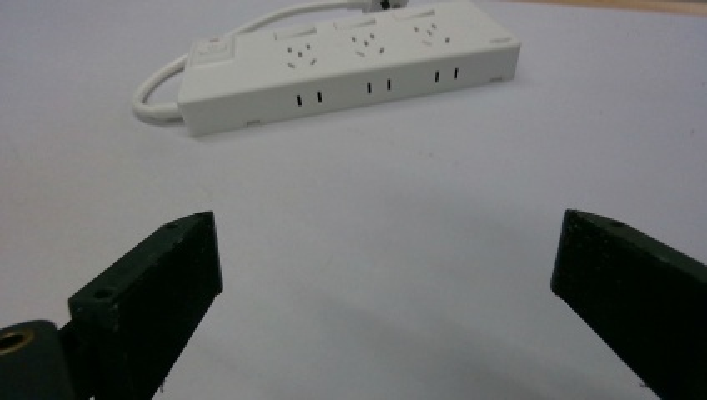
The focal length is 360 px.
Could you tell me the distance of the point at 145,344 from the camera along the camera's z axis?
0.064 meters

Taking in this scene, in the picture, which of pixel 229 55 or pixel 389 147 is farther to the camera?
pixel 229 55

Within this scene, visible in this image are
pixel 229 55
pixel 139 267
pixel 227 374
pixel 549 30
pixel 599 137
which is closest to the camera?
pixel 139 267

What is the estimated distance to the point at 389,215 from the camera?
0.167 meters

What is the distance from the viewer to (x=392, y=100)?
0.764 ft

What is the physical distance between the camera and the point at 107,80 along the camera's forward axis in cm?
28.6

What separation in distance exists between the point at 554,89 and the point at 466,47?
0.063 meters

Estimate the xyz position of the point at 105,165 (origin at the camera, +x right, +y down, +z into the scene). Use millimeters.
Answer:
(-144, -20, 210)

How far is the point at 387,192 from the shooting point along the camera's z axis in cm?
17.7

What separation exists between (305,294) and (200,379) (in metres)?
0.046

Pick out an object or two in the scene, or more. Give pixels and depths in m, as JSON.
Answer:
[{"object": "white power strip", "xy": [350, 67], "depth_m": 0.218}]

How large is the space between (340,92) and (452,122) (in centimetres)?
7.0

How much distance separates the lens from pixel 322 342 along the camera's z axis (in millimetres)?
129

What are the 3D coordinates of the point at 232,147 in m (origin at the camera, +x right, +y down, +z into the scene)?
(-0.071, -0.031, 0.213)

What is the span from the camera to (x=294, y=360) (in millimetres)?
125

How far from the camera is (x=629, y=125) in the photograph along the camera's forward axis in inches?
7.81

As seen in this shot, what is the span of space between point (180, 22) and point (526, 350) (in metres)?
0.404

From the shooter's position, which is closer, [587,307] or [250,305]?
[587,307]
